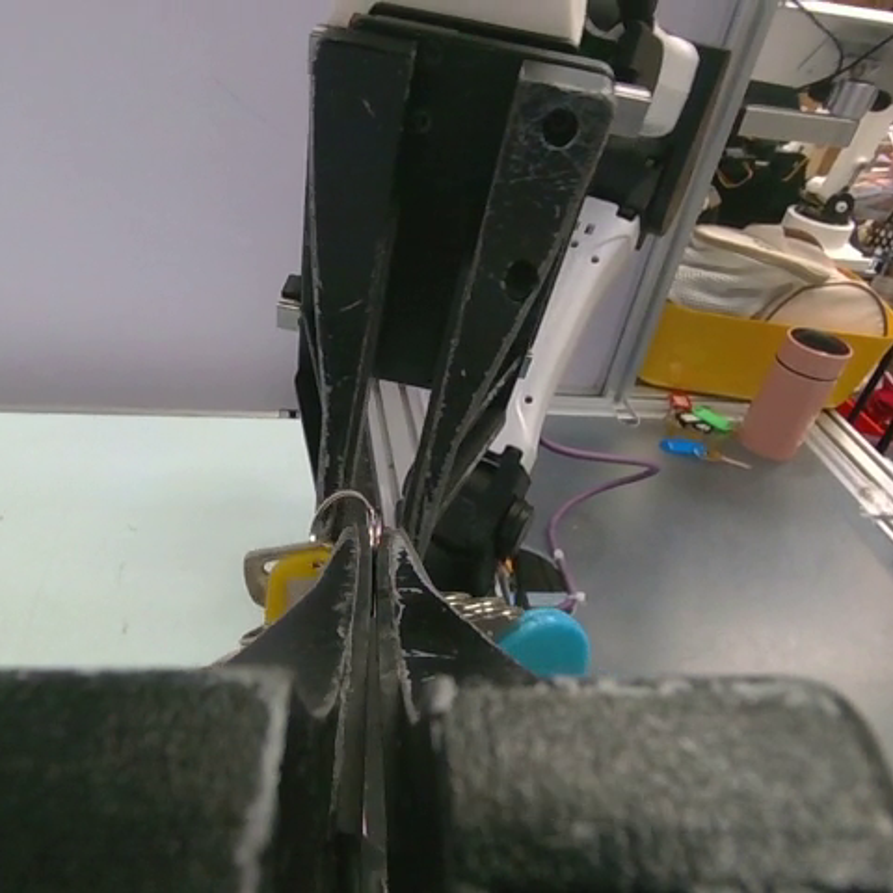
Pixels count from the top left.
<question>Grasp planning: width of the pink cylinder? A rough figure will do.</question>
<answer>60mm</answer>
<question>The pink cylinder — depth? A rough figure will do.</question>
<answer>727mm</answer>
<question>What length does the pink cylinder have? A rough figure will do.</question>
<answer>143mm</answer>
